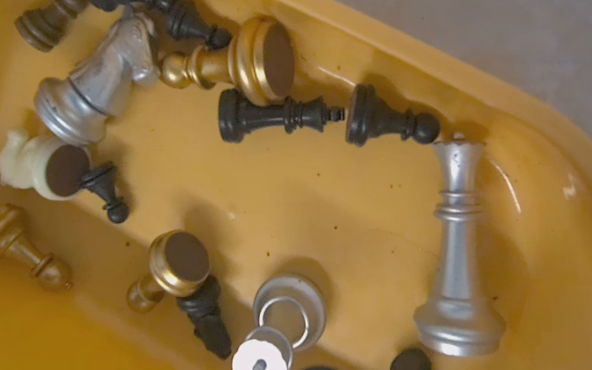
What's the range from the camera to point (520,276) in metres?
0.184

distance from camera to point (396,265) in metres?
0.198

For this image, determine the depth of point (57,348). In metres, please.
0.209

